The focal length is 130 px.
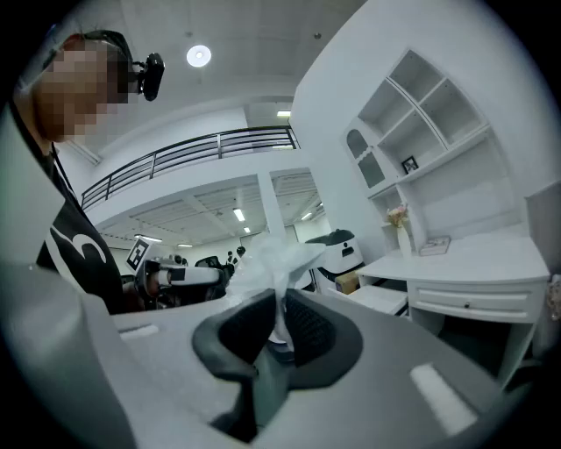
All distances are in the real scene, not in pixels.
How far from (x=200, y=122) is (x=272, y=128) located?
1.84m

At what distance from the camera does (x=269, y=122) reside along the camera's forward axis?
3.17 metres

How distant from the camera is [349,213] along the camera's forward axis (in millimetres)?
1705

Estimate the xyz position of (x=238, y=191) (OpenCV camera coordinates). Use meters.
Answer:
(-1.038, -0.782, 3.099)

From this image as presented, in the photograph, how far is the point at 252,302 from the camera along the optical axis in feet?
0.27

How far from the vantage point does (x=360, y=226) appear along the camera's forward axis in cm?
153.6

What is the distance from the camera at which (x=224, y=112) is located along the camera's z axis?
8.934 ft

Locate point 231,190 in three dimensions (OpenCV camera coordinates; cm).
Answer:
(-117.3, -78.0, 297.8)

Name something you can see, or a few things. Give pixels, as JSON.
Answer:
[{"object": "crumpled tissue", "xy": [273, 268]}]

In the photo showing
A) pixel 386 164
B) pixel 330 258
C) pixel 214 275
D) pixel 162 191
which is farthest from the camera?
pixel 162 191

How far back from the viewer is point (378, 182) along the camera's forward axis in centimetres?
89.0

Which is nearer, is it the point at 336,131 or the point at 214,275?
the point at 214,275

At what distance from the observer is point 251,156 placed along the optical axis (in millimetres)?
2245

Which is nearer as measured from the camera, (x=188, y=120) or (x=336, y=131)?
(x=336, y=131)

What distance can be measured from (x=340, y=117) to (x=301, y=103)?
4.350 feet

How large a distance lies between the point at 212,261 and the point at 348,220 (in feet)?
6.05

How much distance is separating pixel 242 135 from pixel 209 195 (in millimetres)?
1555

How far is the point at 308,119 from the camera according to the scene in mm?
2022
